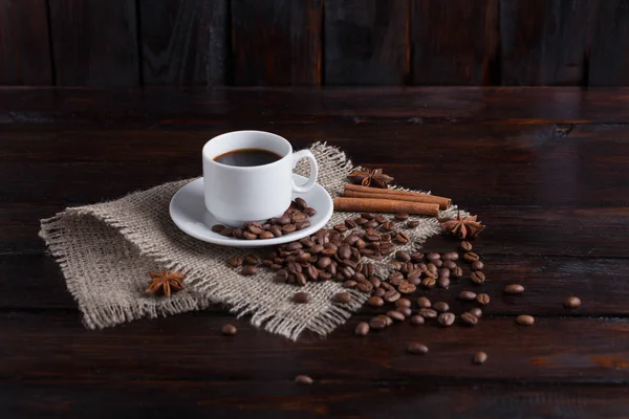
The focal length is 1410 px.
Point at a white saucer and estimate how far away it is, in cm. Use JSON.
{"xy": [203, 220], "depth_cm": 107.4}
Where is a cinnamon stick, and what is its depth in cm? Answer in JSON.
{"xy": [385, 206], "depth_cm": 111.6}
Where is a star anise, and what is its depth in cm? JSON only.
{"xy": [370, 178], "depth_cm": 117.1}
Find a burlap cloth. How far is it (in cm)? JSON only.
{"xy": [156, 243], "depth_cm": 104.6}
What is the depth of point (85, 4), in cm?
146.4
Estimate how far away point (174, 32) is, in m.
1.477
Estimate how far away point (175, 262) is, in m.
1.022
